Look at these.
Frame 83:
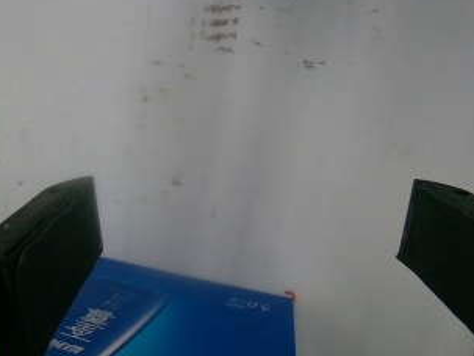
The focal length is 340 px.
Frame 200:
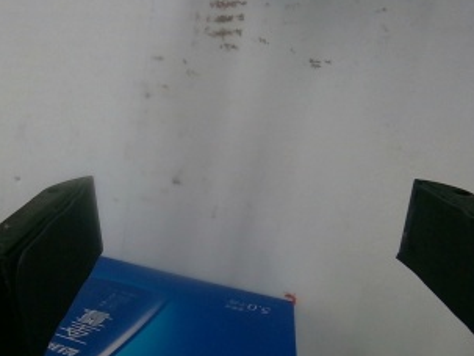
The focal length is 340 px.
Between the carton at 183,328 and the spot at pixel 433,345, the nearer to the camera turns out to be the carton at 183,328.
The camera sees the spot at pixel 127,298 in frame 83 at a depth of 23.7 centimeters.
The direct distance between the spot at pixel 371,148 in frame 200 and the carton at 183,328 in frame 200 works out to 18.7 centimeters.
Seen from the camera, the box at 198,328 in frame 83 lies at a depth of 21.6 centimeters.
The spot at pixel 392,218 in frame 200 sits 26.7 centimeters from the camera.
